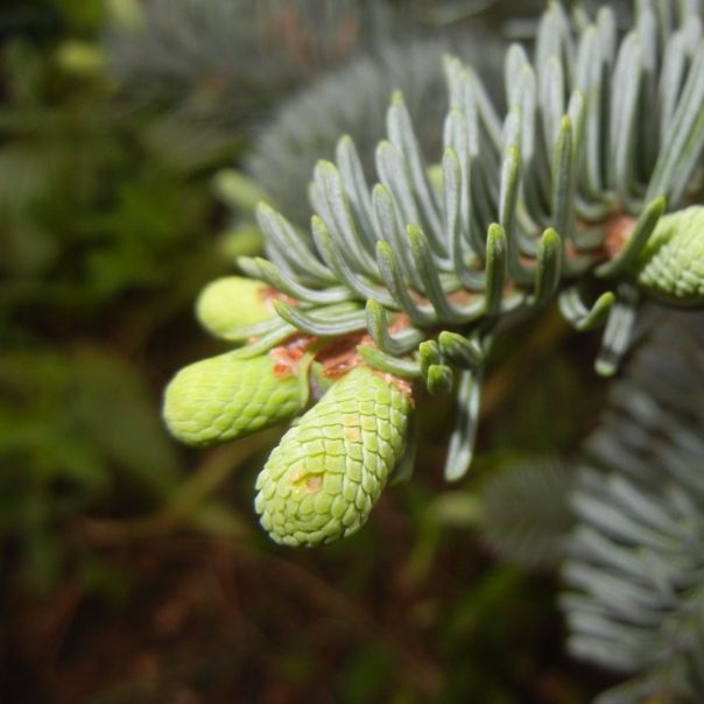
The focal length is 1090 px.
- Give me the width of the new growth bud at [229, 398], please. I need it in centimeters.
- 0.8cm
